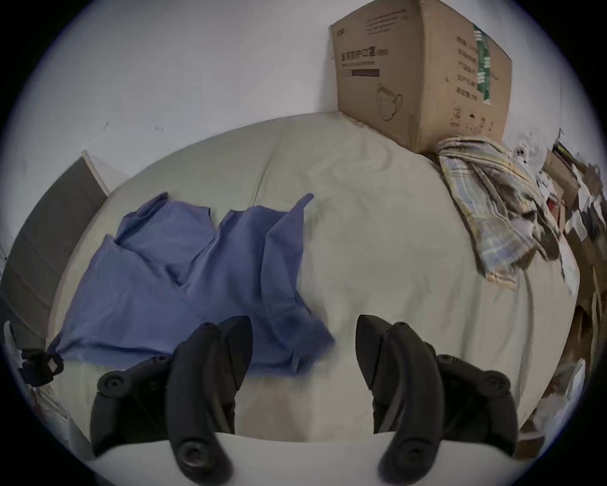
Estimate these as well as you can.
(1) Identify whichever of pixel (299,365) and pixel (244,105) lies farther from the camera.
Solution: pixel (244,105)
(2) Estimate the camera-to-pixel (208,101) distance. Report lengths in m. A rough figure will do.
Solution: about 0.59 m
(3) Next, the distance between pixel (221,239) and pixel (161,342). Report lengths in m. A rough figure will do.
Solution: about 0.16 m
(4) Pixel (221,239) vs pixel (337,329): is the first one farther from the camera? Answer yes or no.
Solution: yes
